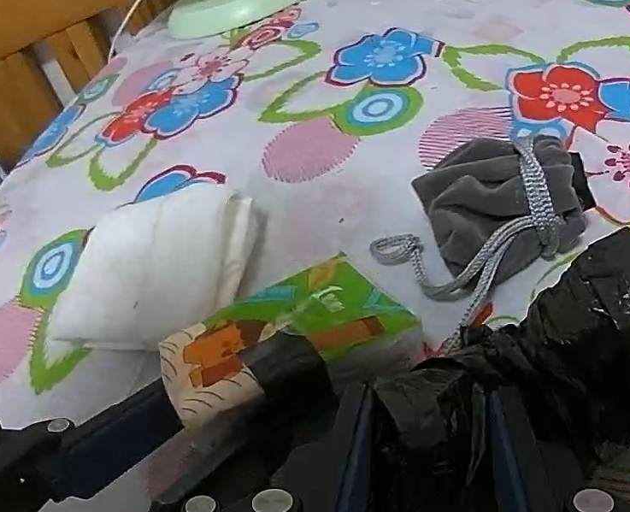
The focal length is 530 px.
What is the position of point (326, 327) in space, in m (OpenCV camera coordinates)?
(0.003, 0.020, 0.147)

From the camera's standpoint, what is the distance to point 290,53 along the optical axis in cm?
36.9

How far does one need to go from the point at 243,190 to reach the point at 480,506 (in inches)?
7.72

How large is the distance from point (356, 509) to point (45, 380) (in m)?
0.192

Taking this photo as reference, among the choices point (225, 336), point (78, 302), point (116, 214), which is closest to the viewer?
point (225, 336)

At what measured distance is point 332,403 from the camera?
0.462 feet

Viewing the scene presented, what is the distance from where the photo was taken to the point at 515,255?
0.173 m

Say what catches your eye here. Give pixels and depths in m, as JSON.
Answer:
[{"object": "crumpled black plastic bag", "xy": [571, 361], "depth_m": 0.109}, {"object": "grey drawstring pouch", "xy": [503, 207], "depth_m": 0.166}]

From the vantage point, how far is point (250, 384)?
136 mm

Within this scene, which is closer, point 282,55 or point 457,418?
point 457,418

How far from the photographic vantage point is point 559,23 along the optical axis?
0.993 feet

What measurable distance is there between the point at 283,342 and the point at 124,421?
5.3 cm

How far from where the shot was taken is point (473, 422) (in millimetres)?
110

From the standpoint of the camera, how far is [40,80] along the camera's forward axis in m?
0.760

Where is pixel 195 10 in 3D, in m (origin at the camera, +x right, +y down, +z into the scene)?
(-0.126, -0.234, 0.465)

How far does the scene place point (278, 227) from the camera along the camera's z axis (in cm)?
23.6

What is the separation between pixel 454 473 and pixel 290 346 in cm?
5.7
